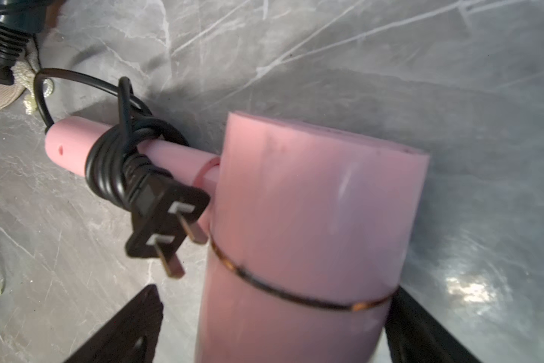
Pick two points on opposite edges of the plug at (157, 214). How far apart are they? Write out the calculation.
Real size ≈ 2.8 cm
Edge pixels: (133, 257), (178, 181)
Apparent size = sqrt((178 - 133)^2 + (257 - 181)^2) = 88 px
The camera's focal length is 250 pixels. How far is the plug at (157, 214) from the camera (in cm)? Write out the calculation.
Depth = focal length * real size / apparent size = 250 * 2.8 / 88 = 8.0 cm
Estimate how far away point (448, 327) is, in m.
0.110
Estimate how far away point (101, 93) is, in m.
0.181
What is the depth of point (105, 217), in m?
0.186
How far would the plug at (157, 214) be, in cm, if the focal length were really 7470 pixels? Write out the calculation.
Depth = focal length * real size / apparent size = 7470 * 2.8 / 88 = 237.7 cm
